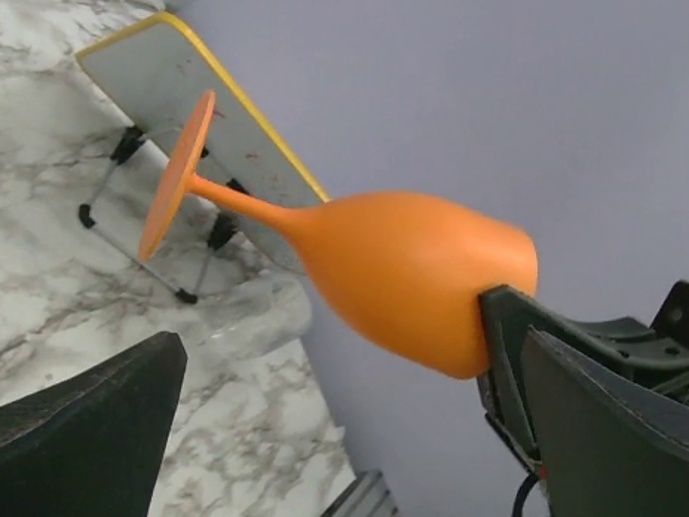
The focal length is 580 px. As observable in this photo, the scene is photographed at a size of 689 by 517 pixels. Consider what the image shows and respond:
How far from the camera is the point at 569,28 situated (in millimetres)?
654

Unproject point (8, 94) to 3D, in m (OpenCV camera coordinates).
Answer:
(-0.320, -0.156, 0.572)

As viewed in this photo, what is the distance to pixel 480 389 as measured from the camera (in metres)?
0.30

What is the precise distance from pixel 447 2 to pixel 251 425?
0.56 m

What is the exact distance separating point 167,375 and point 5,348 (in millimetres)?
416

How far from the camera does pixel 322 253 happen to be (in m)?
0.26

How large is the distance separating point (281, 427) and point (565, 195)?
44.8 centimetres

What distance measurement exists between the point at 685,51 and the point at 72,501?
0.70 metres

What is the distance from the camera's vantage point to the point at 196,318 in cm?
67.1

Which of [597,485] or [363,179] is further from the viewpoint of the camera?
[363,179]

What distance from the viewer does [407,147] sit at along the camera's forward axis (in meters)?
0.77

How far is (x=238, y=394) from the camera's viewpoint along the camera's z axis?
682 mm

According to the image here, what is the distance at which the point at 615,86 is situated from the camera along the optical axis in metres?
0.64

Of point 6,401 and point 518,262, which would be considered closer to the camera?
point 518,262

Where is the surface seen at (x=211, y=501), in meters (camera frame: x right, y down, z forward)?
(-0.135, 0.247, 0.592)

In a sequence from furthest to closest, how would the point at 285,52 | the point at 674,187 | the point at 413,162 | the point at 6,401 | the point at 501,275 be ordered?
the point at 285,52
the point at 413,162
the point at 674,187
the point at 6,401
the point at 501,275

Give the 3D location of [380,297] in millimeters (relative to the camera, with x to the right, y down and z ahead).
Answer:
(16, 18, 258)

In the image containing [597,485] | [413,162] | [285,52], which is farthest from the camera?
[285,52]

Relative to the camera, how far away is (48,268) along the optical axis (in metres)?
0.54

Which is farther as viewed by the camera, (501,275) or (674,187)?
(674,187)

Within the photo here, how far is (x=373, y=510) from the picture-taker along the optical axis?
32.29 inches

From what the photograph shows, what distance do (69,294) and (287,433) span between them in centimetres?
31.7

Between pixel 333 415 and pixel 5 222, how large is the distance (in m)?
0.53
